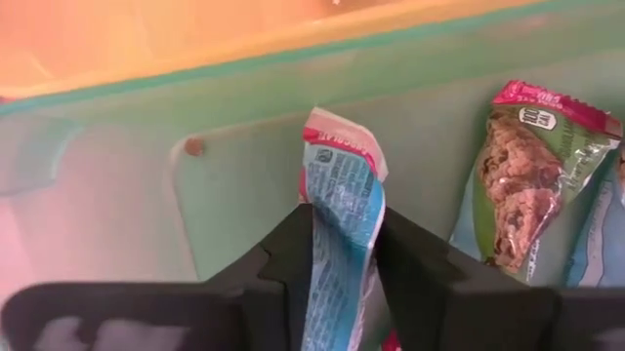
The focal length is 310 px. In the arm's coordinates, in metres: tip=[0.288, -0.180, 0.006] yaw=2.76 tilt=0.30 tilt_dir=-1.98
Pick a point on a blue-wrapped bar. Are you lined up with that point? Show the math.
Blue-wrapped bar: at (342, 209)
Going straight down, the gripper lands at: (343, 227)
Error right in the image: about -0.001 m
Error up in the image: about 0.009 m
Image right, in the arm's axes = (cos(yaw), sin(yaw)) = (cos(2.76), sin(2.76)) = (-0.928, 0.372)
Image up, in the arm's axes = (-sin(yaw), cos(yaw)) = (-0.372, -0.928)
Move = error right * image right + error up * image up = -0.001 * (-0.928, 0.372) + 0.009 * (-0.372, -0.928) = (-0.002, -0.009) m
New position = tip + move = (0.288, -0.180) + (-0.002, -0.009) = (0.286, -0.189) m
Length of the move = sqrt((-0.002)^2 + (-0.009)^2) = 0.009 m
Lined up (within 0.02 m)? 0.009 < 0.02, so yes
